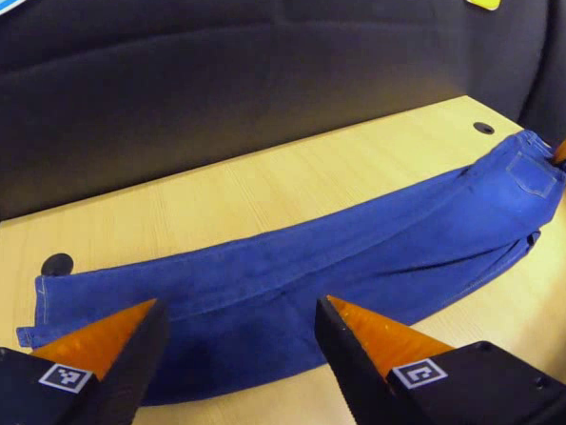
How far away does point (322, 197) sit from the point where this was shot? Approx. 405 mm.
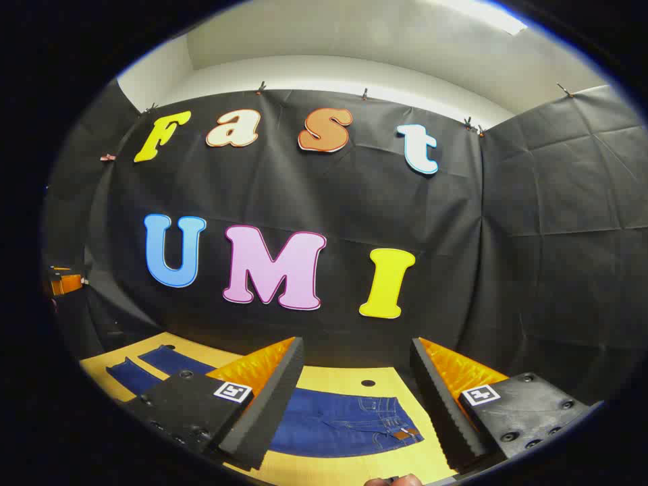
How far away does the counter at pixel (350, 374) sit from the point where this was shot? Approx. 681 mm.
